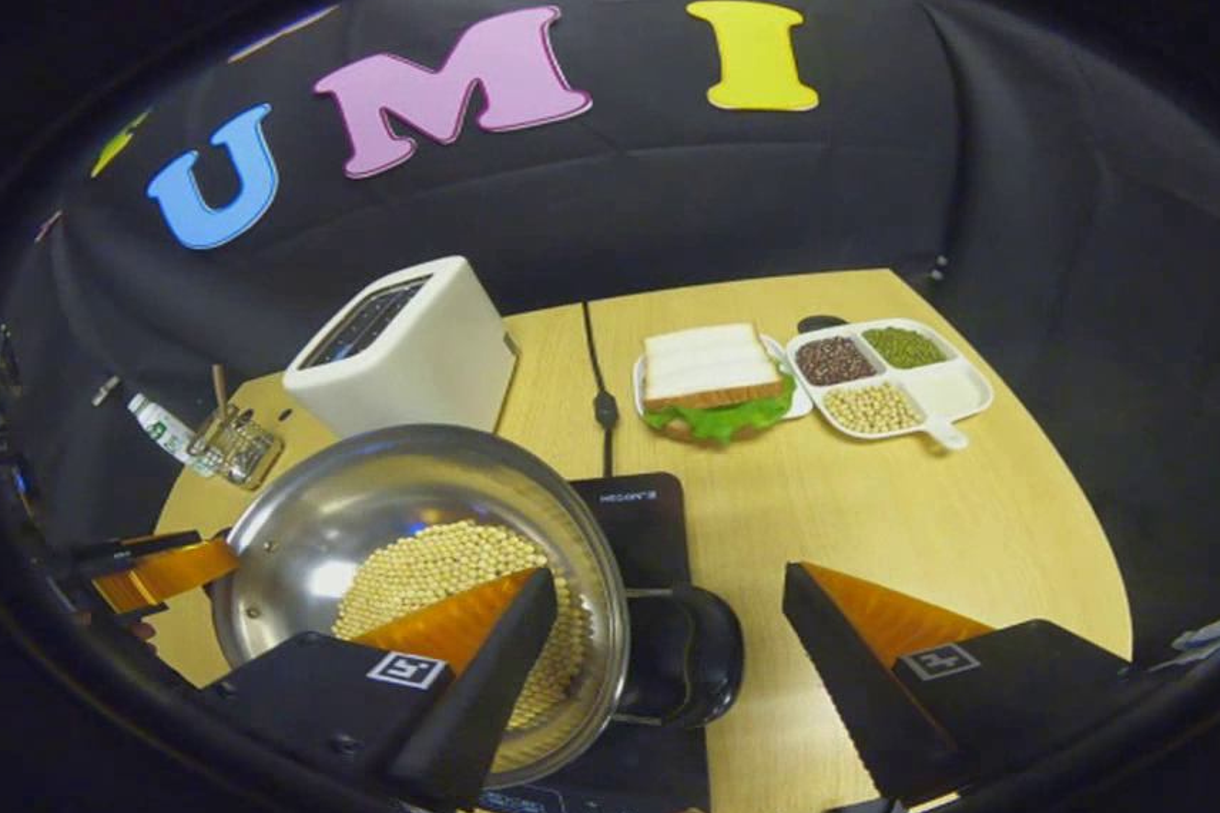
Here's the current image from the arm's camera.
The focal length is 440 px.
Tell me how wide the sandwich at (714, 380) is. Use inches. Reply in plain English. Side to side, the width of the sandwich at (714, 380) is about 4.3 inches.
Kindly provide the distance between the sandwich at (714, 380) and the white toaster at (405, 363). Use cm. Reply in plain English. The distance from the sandwich at (714, 380) to the white toaster at (405, 363) is 21.7 centimeters.
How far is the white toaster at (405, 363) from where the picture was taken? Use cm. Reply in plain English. The distance from the camera to the white toaster at (405, 363) is 25.1 centimeters.
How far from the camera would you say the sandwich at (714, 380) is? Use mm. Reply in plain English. Along the camera's viewing axis, the sandwich at (714, 380) is 297 millimeters out.
